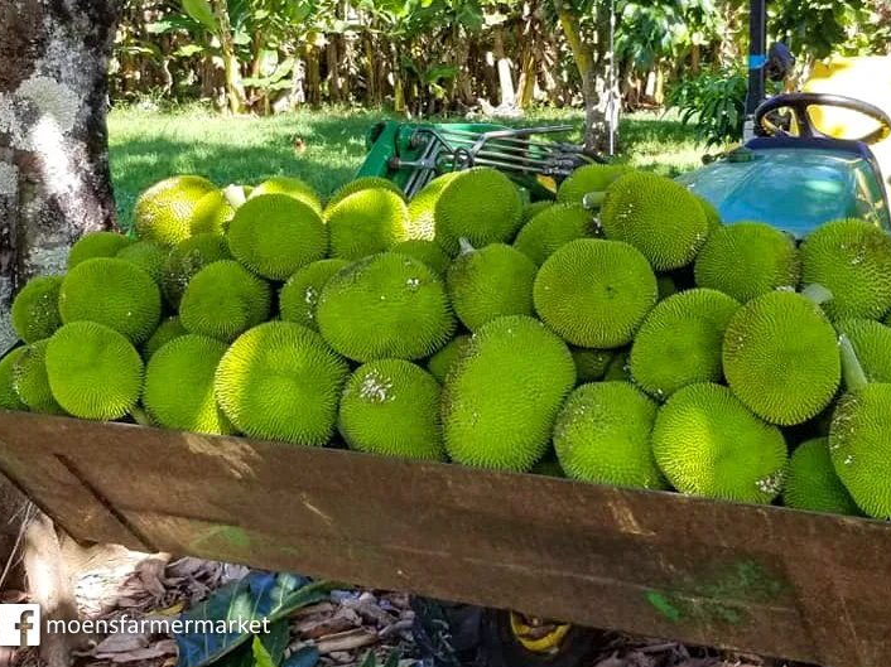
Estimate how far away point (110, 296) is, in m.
1.847
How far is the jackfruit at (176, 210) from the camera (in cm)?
215.6
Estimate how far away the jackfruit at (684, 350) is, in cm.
158.0
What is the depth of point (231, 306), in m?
1.815
